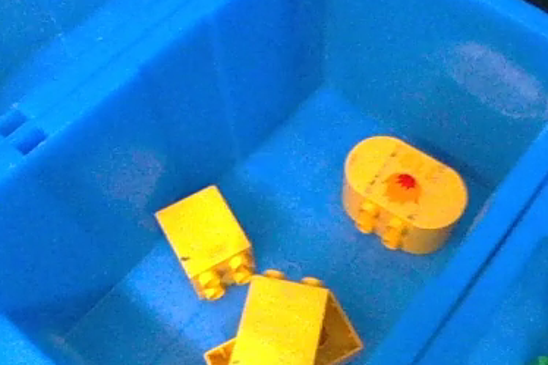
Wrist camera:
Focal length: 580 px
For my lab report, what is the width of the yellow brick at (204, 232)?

31mm

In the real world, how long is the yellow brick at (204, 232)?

47mm

